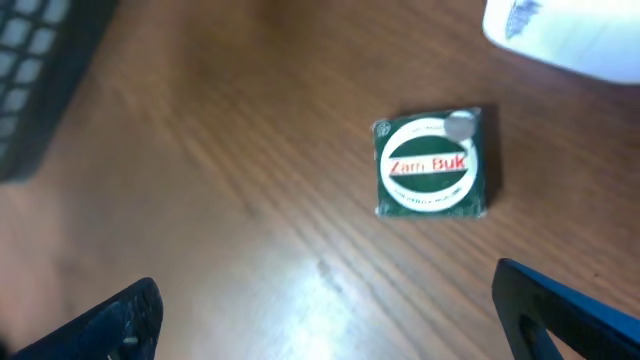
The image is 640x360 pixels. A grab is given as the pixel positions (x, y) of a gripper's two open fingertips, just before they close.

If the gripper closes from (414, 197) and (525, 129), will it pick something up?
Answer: No

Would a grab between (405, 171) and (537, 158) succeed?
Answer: No

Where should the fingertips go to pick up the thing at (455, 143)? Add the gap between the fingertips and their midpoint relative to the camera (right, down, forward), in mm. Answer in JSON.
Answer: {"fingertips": [[365, 171], [502, 162]], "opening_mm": 85, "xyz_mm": [73, -7, 211]}

